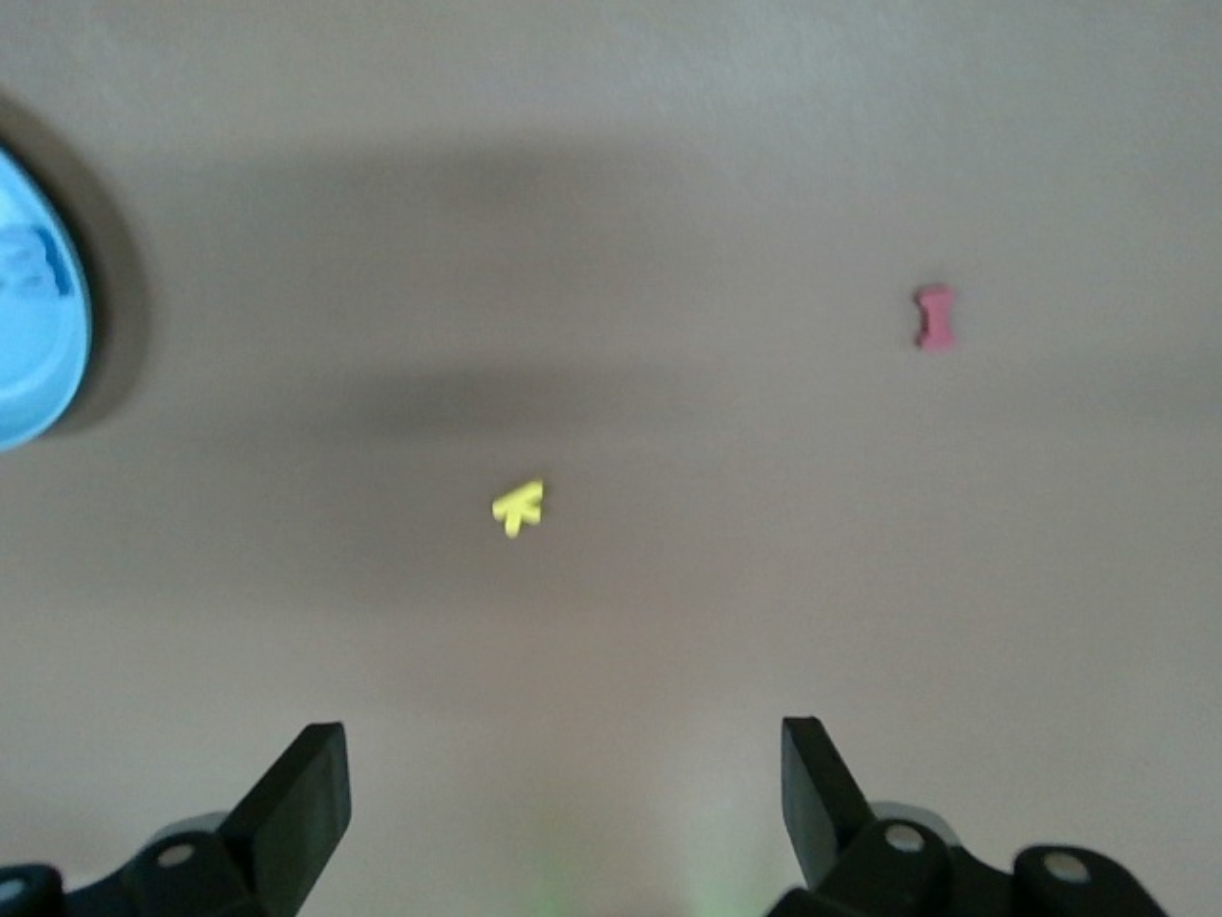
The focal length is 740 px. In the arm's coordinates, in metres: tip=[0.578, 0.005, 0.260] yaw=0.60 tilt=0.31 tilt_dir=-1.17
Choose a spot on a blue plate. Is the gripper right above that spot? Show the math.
Blue plate: at (44, 295)
Spot straight below the gripper: (619, 374)
Gap right in the picture ≈ -0.308 m
Gap up in the picture ≈ 0.046 m
Picture right, in the arm's axes = (cos(yaw), sin(yaw)) = (cos(0.60), sin(0.60)) = (0.825, 0.565)
Picture up, in the arm's axes = (-sin(yaw), cos(yaw)) = (-0.565, 0.825)
Move = gap right × picture right + gap up × picture up = -0.308 × (0.825, 0.565) + 0.046 × (-0.565, 0.825) = (-0.280, -0.136) m
New position = tip + move = (0.578, 0.005) + (-0.280, -0.136) = (0.298, -0.131) m
Length of the move = √((-0.280)² + (-0.136)²) = 0.311 m
Lined up (within 0.02 m)? 0.311 ≥ 0.02, so no
